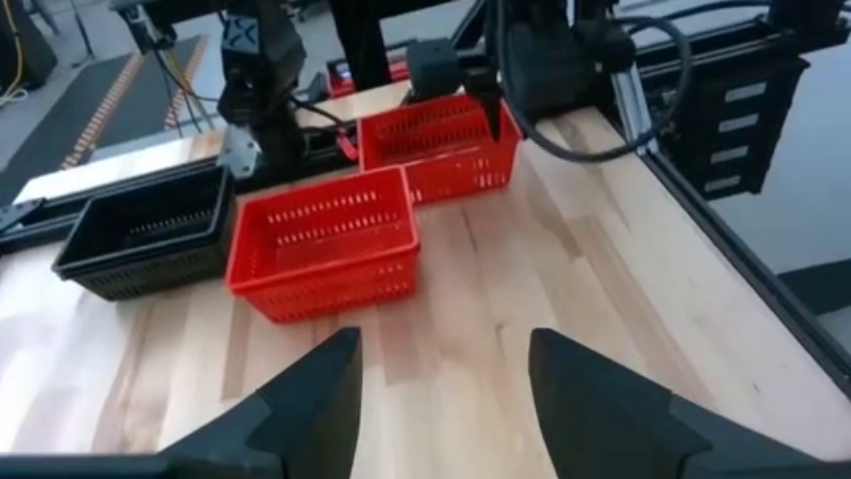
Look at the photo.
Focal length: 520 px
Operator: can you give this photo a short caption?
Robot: robot workstation with empty baskets
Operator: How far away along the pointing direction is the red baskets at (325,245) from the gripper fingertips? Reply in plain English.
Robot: 36.9 centimeters forward.
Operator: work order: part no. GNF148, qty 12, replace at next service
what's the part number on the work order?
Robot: GNF148
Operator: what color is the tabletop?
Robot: it's a light, pale wood color.
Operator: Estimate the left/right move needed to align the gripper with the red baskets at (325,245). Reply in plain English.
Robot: 8.3 centimeters to the left.
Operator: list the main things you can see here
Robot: plastic baskets, gripper fingers, robot arm parts, cables, a wooden table
